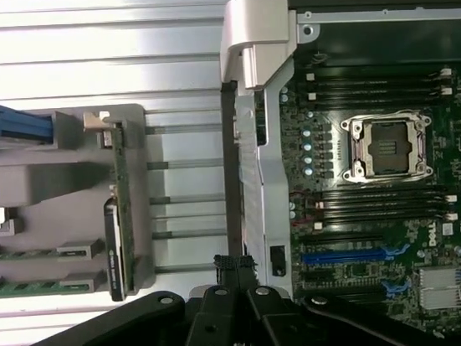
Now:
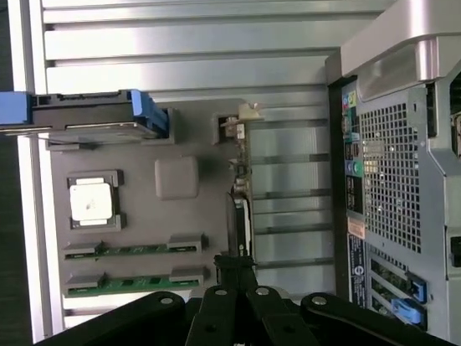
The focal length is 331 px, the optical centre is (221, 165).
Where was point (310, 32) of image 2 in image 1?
[207, 36]
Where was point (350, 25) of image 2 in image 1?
hidden
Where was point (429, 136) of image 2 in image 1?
[259, 144]
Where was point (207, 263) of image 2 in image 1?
[103, 267]
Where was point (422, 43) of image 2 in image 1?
[246, 50]
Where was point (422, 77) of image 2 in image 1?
[247, 85]
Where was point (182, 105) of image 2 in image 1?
[77, 110]
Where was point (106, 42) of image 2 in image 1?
[3, 48]
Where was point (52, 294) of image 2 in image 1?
out of view
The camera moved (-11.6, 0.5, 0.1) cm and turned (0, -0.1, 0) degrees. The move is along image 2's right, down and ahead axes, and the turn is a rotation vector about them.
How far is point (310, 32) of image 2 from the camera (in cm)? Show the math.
In image 1: (207, 36)
Lens distortion: small
Corrected for the turn = (207, 36) rotated by (0, 0.1, 0) degrees = (208, 36)
Shift in x = 208 - 310 = -102 px
Pixels from centre = 208 - 221 = -13 px
Depth = (focal length × move right - pixels from centre × move ahead) / shift = (331 × (-11.6) - (-13) × 0.1) / (-102) = (-3839.6 - (-1.3)) / (-102) = -3838.3 / (-102) = 37.6 cm
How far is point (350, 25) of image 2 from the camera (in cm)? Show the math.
In image 1: hidden, so can't triangulate
Estimated depth ≈ 37.0 cm
